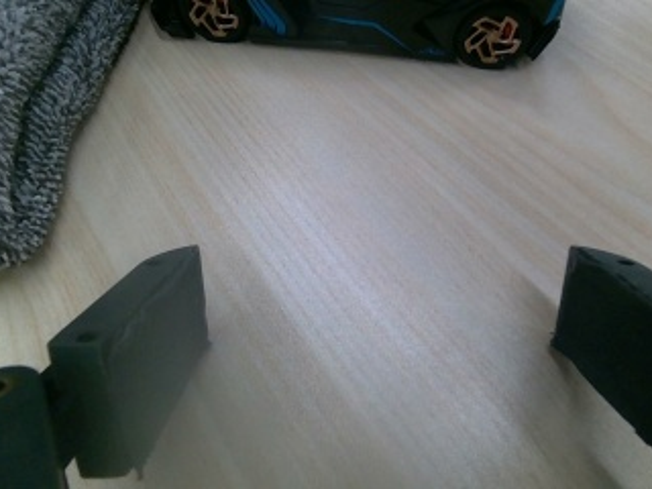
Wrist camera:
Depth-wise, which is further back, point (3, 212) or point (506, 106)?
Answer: point (506, 106)
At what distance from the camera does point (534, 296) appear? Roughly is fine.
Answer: 4 inches
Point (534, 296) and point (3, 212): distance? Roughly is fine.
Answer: 5 inches
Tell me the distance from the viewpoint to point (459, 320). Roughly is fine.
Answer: 4 inches
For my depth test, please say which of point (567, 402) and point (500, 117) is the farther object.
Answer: point (500, 117)
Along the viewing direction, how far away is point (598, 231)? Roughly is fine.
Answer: 4 inches
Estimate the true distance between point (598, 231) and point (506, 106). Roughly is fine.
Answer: 2 inches
